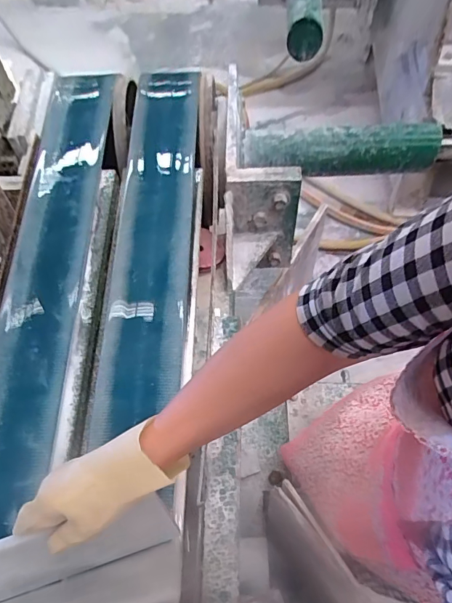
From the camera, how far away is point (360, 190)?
6.146 ft

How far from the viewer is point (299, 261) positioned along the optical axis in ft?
4.07

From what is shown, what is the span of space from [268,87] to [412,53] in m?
0.78

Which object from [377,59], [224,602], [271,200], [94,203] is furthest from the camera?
[377,59]

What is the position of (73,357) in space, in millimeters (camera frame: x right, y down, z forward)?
(-214, 88, 572)

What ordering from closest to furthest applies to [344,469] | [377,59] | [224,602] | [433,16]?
[224,602] → [344,469] → [433,16] → [377,59]

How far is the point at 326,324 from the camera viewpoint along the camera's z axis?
297 millimetres

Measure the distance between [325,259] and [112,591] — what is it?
1557 mm

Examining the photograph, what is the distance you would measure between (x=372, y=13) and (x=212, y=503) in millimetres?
1581

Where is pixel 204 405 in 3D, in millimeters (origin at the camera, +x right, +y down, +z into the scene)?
(-17, 87, 316)

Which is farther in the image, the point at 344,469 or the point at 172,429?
the point at 344,469

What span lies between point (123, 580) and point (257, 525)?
17.42 inches

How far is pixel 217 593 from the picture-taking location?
1.201ft

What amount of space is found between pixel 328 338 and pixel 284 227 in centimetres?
62.7

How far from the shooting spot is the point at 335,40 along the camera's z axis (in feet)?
8.34

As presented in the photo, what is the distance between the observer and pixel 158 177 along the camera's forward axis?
2.547 feet

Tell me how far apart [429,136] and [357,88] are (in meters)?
1.63

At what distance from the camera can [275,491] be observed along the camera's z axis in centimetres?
50.3

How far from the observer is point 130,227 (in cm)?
71.6

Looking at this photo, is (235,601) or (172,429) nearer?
(172,429)

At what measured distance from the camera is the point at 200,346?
0.75m

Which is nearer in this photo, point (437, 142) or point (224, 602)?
point (224, 602)

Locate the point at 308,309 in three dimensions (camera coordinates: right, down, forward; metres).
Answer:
(0.060, 0.013, 0.306)
